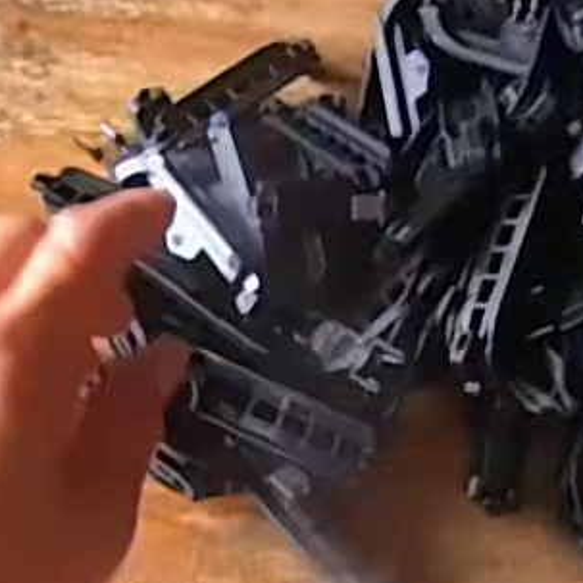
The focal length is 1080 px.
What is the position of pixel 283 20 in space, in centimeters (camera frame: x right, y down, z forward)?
(-0.3, -10.9, 42.9)

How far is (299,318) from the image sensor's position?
345 millimetres

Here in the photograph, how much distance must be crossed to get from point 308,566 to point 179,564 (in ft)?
0.121

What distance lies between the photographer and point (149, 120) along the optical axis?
386mm

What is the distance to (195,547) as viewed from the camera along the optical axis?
0.319m

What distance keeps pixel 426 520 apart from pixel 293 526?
40mm

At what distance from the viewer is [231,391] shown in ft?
1.075

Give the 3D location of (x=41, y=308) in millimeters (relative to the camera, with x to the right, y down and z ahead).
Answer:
(-49, 3, 215)

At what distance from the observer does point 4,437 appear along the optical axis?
204mm

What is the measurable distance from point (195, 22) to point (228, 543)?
21.2 cm

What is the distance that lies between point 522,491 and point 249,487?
0.082 m

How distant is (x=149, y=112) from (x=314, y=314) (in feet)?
0.331

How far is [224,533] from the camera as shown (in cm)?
32.0

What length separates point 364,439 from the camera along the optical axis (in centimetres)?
31.9

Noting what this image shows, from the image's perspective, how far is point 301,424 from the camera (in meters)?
0.323

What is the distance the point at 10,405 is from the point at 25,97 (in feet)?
0.739

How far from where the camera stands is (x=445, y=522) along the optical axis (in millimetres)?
325

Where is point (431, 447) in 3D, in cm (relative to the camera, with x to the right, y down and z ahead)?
(4.3, 4.8, 33.4)
